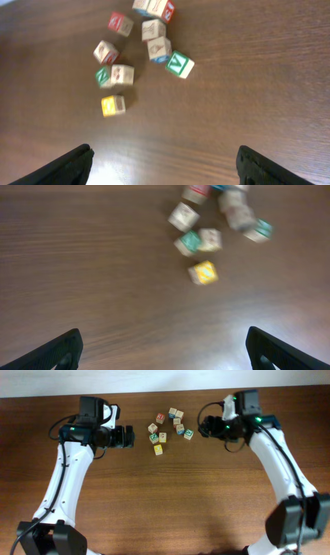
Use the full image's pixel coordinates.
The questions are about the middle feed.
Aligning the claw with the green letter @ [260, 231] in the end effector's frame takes 18.1 cm to the right and 1.3 cm up.
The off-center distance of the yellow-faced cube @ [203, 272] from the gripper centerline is 6.5 cm to the right.
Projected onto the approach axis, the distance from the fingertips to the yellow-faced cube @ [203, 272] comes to 18.9 cm.
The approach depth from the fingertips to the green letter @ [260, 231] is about 25.5 cm.
